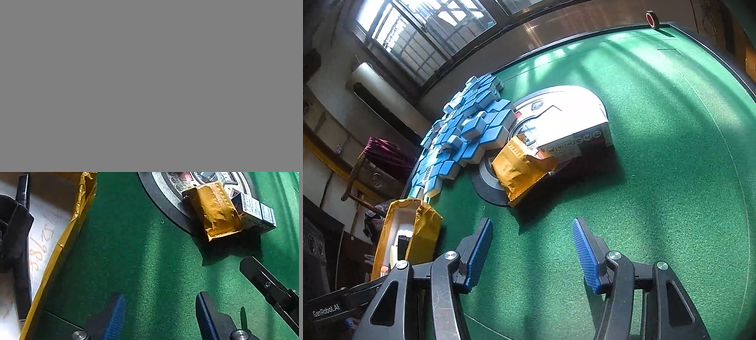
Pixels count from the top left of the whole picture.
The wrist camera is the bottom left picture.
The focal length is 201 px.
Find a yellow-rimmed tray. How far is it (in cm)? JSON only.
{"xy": [86, 187], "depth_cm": 15.9}
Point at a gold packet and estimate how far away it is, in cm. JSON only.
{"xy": [215, 210], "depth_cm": 23.6}
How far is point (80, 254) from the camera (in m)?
0.183
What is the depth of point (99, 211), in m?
0.207
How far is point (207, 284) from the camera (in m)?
0.228
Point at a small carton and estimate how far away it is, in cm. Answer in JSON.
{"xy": [256, 211], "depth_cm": 25.8}
